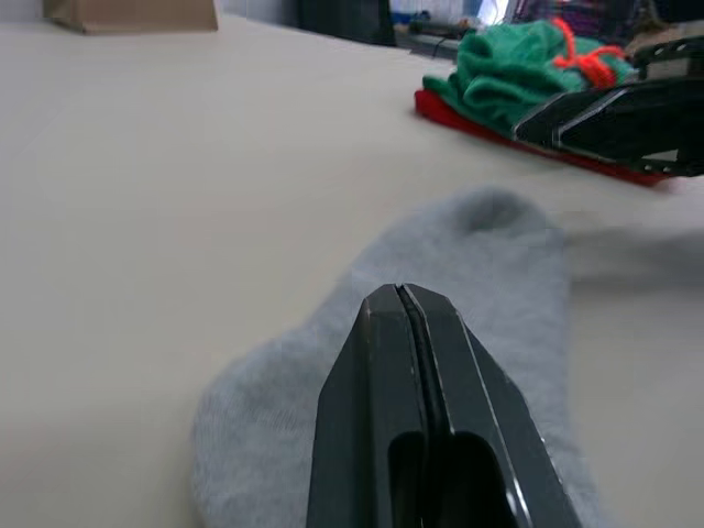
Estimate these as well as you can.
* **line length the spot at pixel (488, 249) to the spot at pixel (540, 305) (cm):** 3
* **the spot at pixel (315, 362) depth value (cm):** 11
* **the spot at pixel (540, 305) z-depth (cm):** 15
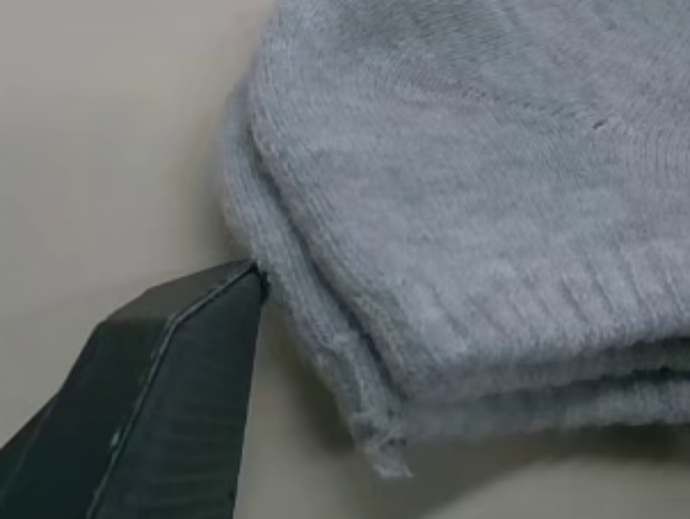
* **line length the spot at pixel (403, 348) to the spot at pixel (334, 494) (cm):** 2
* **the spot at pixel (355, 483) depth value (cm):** 10
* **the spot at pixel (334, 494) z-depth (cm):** 10
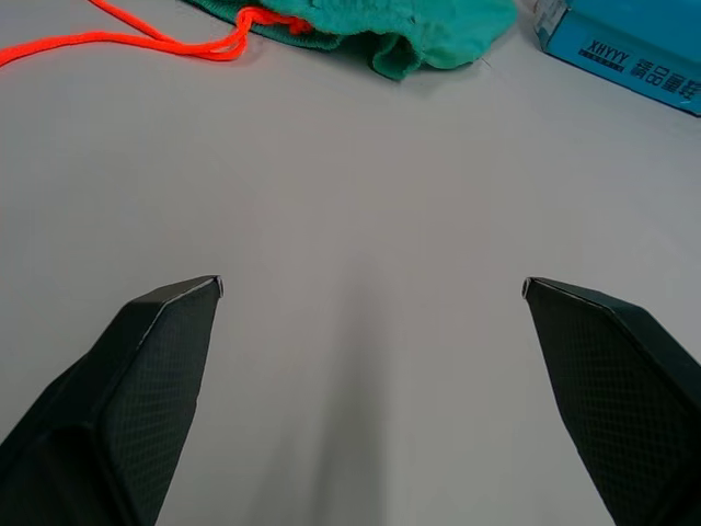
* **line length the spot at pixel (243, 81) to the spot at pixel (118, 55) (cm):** 7
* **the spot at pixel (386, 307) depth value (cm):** 17
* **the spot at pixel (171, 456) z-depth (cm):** 7
